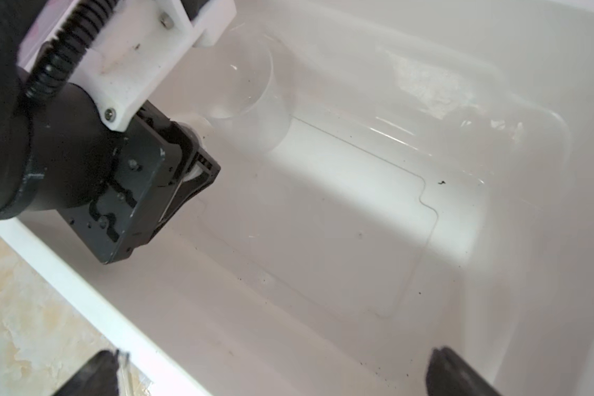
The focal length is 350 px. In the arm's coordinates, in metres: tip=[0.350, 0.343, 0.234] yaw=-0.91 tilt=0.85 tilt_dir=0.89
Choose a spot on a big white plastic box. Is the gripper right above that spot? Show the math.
Big white plastic box: pixel (465, 202)
Going straight down, the gripper lands at: (334, 327)
Offset right in the picture ≈ 0.117 m
Offset up in the picture ≈ 0.093 m
Picture right, in the arm's axes = (cos(yaw), sin(yaw)) = (cos(-0.91), sin(-0.91)) = (0.614, -0.790)
Picture up, in the arm's axes = (-sin(yaw), cos(yaw)) = (0.790, 0.614)
Move = offset right · picture right + offset up · picture up = 0.117 · (0.614, -0.790) + 0.093 · (0.790, 0.614) = (0.145, -0.035) m
Target = tip + move = (0.350, 0.343) + (0.145, -0.035) = (0.495, 0.308) m
Distance to move = √(0.145² + (-0.035)²) = 0.149 m
Lined up (within 0.02 m)? 0.149 ≥ 0.02, so no
